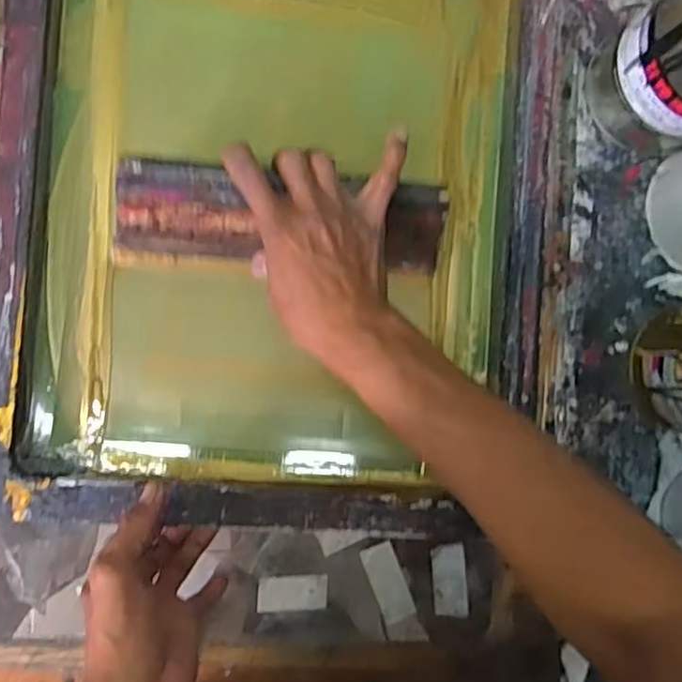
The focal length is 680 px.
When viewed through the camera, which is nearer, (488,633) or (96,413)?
(96,413)

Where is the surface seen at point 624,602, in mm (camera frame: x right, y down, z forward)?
(137, 128, 331)

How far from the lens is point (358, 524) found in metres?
0.495

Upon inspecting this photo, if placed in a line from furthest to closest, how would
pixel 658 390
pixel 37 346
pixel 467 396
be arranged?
pixel 658 390 > pixel 37 346 > pixel 467 396

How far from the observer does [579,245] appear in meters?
0.571

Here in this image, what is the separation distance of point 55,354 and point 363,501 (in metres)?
0.252

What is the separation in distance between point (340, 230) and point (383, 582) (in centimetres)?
28.8

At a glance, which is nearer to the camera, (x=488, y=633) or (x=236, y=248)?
(x=236, y=248)

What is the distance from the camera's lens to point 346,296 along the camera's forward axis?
1.381 feet

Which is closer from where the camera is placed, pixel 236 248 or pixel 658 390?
pixel 236 248

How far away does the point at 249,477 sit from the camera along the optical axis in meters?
0.517

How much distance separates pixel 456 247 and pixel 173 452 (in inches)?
10.88

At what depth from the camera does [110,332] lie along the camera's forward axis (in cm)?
50.5

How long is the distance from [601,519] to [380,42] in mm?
395

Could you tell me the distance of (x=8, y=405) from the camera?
0.460 meters

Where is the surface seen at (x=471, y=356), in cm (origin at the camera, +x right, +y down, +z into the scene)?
(10.4, 1.3, 54.7)

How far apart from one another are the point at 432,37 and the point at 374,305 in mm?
260

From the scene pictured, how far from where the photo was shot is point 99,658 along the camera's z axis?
1.193 feet

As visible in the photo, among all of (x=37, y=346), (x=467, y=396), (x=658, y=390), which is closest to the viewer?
(x=467, y=396)

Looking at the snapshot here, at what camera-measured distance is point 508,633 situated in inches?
21.66

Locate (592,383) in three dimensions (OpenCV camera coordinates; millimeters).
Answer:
(208, 36, 567)

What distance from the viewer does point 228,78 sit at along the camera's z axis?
0.525 metres

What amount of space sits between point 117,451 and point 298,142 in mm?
275
